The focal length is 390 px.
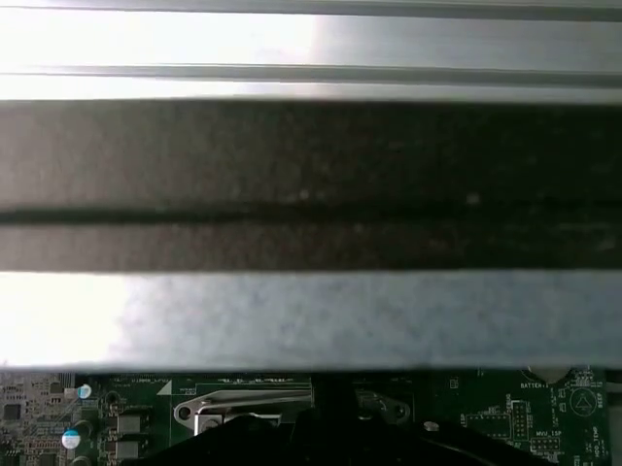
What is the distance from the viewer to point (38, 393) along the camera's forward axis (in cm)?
16.7

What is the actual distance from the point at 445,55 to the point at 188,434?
22.8 cm

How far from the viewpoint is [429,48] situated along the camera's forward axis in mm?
208

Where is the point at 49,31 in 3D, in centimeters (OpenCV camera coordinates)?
(-13.9, -11.0, 20.4)

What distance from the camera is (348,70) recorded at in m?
0.206

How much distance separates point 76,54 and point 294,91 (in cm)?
11.8

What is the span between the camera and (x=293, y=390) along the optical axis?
173 millimetres

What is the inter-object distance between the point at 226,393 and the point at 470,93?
0.195 metres

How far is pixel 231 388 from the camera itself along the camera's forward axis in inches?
6.64

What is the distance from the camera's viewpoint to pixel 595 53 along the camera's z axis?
0.691 ft

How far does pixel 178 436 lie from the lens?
0.546 ft

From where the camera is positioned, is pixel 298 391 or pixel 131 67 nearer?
pixel 298 391

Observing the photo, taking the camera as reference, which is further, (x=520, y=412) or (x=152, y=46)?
(x=152, y=46)

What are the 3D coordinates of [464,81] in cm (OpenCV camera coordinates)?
(8.4, -8.5, 20.8)

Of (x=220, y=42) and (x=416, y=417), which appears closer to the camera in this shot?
(x=416, y=417)

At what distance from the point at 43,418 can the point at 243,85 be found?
183 mm

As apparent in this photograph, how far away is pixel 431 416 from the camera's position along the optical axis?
17.0cm
